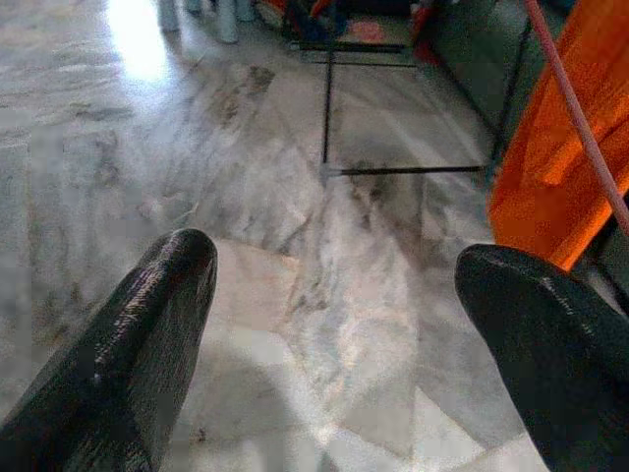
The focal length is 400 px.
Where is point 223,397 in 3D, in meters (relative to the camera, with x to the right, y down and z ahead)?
(-0.172, 0.297, 0.732)

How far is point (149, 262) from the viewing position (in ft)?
0.258

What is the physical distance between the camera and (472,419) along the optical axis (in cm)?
77.9

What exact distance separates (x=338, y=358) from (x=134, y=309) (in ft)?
2.584

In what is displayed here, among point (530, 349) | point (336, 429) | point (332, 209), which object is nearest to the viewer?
point (530, 349)

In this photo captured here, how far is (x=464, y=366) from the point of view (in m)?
0.844

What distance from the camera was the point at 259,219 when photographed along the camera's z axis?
1.002 meters

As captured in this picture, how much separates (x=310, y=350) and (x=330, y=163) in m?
0.574

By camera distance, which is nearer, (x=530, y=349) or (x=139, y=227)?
(x=530, y=349)

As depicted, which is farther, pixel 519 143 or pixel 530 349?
pixel 519 143

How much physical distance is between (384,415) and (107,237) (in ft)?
2.321

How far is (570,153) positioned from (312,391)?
60.0cm

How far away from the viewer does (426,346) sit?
85.9 cm

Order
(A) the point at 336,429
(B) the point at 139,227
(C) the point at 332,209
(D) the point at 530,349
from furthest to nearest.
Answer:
(C) the point at 332,209 > (B) the point at 139,227 > (A) the point at 336,429 > (D) the point at 530,349

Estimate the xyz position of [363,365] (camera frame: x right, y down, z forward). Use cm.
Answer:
(9.2, 26.3, 81.1)

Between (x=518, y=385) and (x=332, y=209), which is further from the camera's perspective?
(x=332, y=209)

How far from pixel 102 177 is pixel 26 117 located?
341 millimetres

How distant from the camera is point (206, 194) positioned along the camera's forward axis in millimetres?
1031

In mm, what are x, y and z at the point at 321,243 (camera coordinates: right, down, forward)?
(10, 20, 986)

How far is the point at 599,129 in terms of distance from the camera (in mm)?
571

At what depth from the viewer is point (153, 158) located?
3.560 feet

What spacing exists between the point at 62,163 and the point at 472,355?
3.596 feet

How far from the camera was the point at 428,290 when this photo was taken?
947 millimetres
